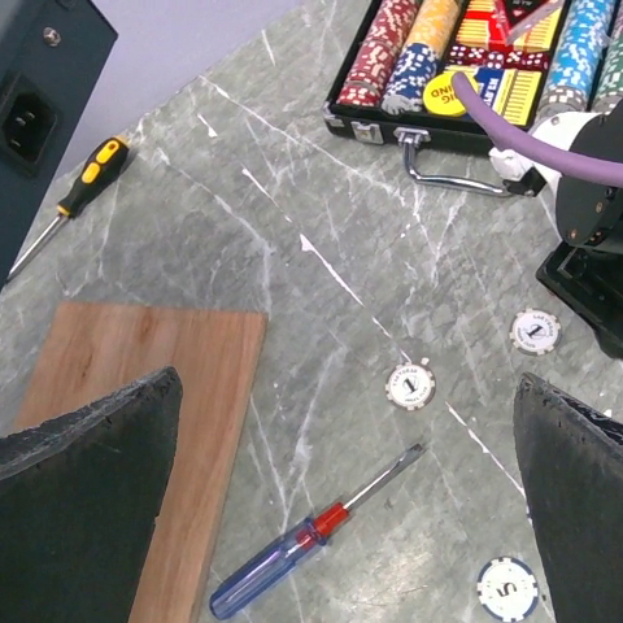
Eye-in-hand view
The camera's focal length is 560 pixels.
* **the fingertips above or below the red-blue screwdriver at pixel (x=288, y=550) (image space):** Above
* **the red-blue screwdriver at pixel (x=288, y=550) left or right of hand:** Left
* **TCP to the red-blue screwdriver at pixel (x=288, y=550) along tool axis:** 0.042 meters
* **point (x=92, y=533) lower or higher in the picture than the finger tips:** Lower
